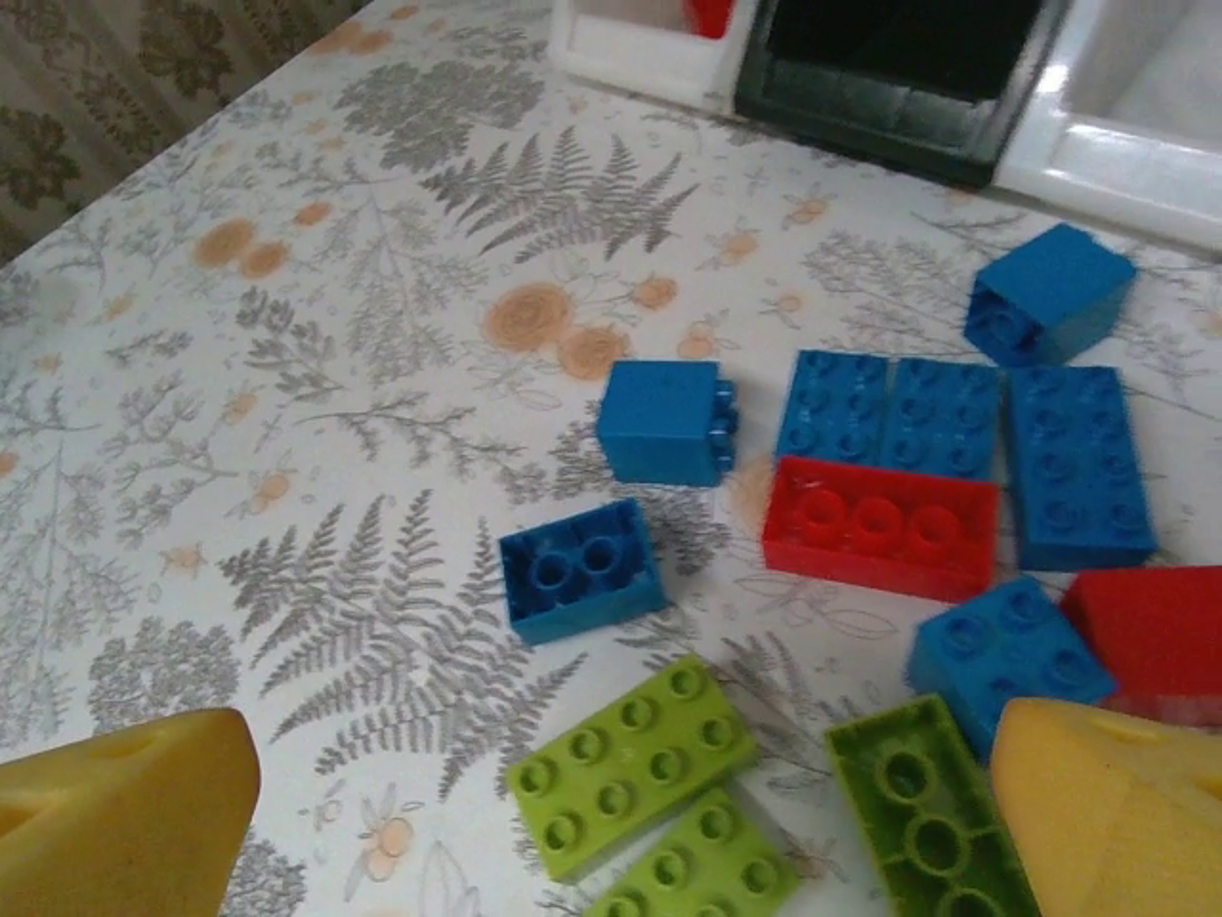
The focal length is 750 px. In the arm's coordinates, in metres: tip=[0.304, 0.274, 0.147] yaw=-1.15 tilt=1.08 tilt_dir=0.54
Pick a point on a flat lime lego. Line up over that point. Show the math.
Flat lime lego: pixel (631, 763)
Going straight down, the gripper lands at: (731, 870)
Offset right in the image ≈ -0.023 m
Offset up in the image ≈ 0.025 m
Image right, in the arm's axes = (cos(yaw), sin(yaw)) = (cos(-1.15), sin(-1.15)) = (0.408, -0.913)
Image up, in the arm's axes = (-sin(yaw), cos(yaw)) = (0.913, 0.408)
Move = offset right × image right + offset up × image up = -0.023 × (0.408, -0.913) + 0.025 × (0.913, 0.408) = (0.013, 0.031) m
Goal = tip + move = (0.304, 0.274) + (0.013, 0.031) = (0.317, 0.305) m
Length of the move = √(0.013² + 0.031²) = 0.034 m
Lined up already (within 0.02 m)? 0.034 ≥ 0.02, so no
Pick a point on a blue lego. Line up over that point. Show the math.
Blue lego: pixel (583, 568)
Going straight down, the gripper lands at: (731, 870)
Offset right in the image ≈ -0.036 m
Offset up in the image ≈ 0.083 m
Image right, in the arm's axes = (cos(yaw), sin(yaw)) = (cos(-1.15), sin(-1.15)) = (0.408, -0.913)
Image up, in the arm's axes = (-sin(yaw), cos(yaw)) = (0.913, 0.408)
Move = offset right × image right + offset up × image up = -0.036 × (0.408, -0.913) + 0.083 × (0.913, 0.408) = (0.061, 0.067) m
Goal = tip + move = (0.304, 0.274) + (0.061, 0.067) = (0.365, 0.341) m
Length of the move = √(0.061² + 0.067²) = 0.091 m
Lined up already (within 0.02 m)? 0.091 ≥ 0.02, so no
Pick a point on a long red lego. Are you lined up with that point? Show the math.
Long red lego: pixel (883, 526)
Going straight down, the gripper lands at: (731, 870)
Offset right in the image ≈ 0.055 m
Offset up in the image ≈ 0.087 m
Image right, in the arm's axes = (cos(yaw), sin(yaw)) = (cos(-1.15), sin(-1.15)) = (0.408, -0.913)
Image up, in the arm's axes = (-sin(yaw), cos(yaw)) = (0.913, 0.408)
Move = offset right × image right + offset up × image up = 0.055 × (0.408, -0.913) + 0.087 × (0.913, 0.408) = (0.102, -0.015) m
Goal = tip + move = (0.304, 0.274) + (0.102, -0.015) = (0.406, 0.259) m
Length of the move = √(0.102² + (-0.015)²) = 0.103 m
Lined up (within 0.02 m)? 0.103 ≥ 0.02, so no
